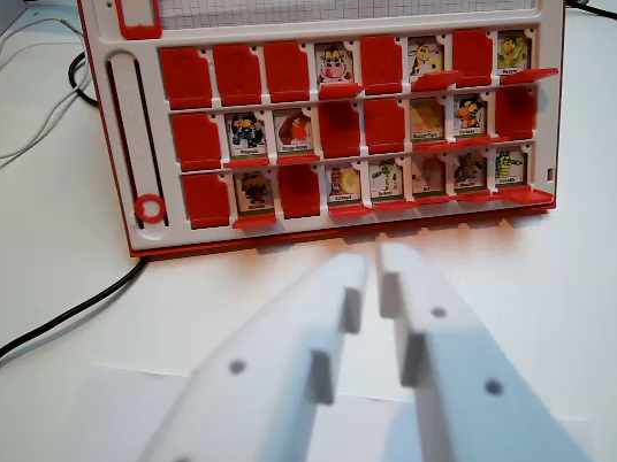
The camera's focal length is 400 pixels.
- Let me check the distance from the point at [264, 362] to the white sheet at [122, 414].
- 21.2 centimetres
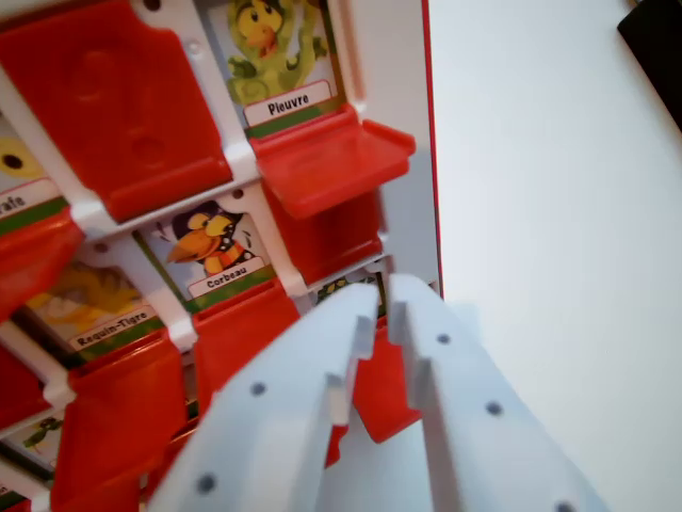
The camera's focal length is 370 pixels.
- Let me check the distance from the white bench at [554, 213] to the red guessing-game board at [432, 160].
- 10.4 centimetres
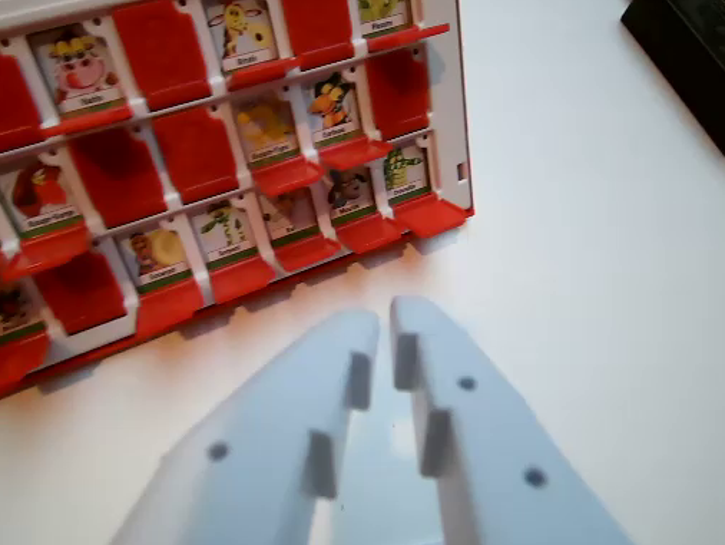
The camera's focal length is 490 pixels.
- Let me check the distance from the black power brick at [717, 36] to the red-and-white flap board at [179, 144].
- 32.0 centimetres
